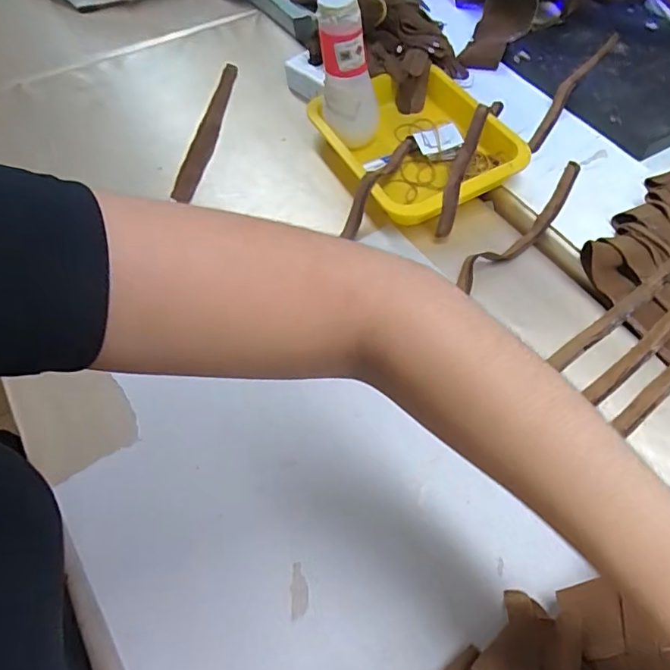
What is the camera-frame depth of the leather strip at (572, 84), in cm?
72.6
